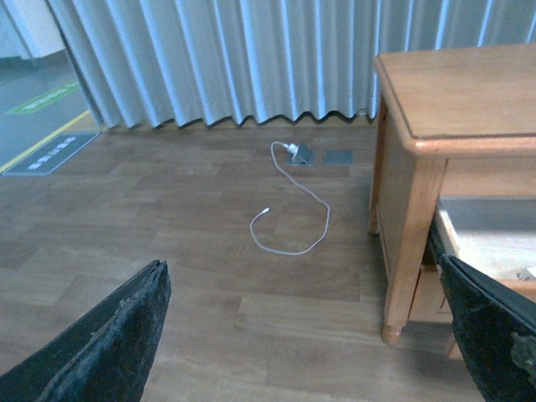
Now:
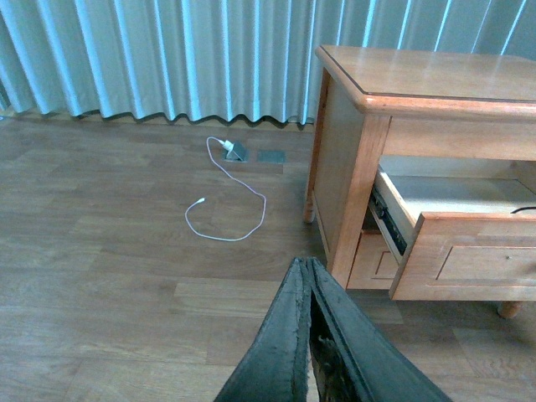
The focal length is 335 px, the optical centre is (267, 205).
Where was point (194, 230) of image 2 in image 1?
[258, 243]
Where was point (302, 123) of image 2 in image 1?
[371, 116]
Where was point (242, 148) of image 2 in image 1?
[307, 150]
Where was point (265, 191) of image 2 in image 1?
[330, 198]
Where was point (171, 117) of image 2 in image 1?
[238, 121]
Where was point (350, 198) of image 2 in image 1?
[405, 237]
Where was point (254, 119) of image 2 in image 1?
[320, 116]
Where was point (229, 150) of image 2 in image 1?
[294, 153]
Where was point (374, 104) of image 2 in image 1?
[424, 149]
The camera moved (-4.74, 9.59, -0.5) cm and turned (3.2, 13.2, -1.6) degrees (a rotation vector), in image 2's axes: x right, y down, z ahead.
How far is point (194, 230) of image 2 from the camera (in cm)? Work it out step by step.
Match in image 1: (258, 243)
Lens distortion: small
Corrected for the turn = (258, 243) rotated by (-3.2, -13.2, 1.6) degrees = (177, 262)
Parallax in y = 262 - 230 = 32 px
Pixels from centre = 262 - 205 = 57 px
Depth = (focal length * move down - pixels from centre * move ahead) / parallax = (335 * 9.59 - 57 * (-0.5)) / 32 = (3212.65 - (-28.5)) / 32 = 3241.15 / 32 = 101.3 cm
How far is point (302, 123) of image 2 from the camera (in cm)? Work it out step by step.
Match in image 1: (371, 116)
Lens distortion: small
Corrected for the turn = (371, 116) rotated by (-3.2, -13.2, 1.6) degrees = (292, 141)
Parallax in y = 141 - 123 = 18 px
Pixels from centre = 141 - 205 = -64 px
Depth = (focal length * move down - pixels from centre * move ahead) / parallax = (335 * 9.59 - (-64) * (-0.5)) / 18 = (3212.65 - 32) / 18 = 3180.65 / 18 = 176.7 cm
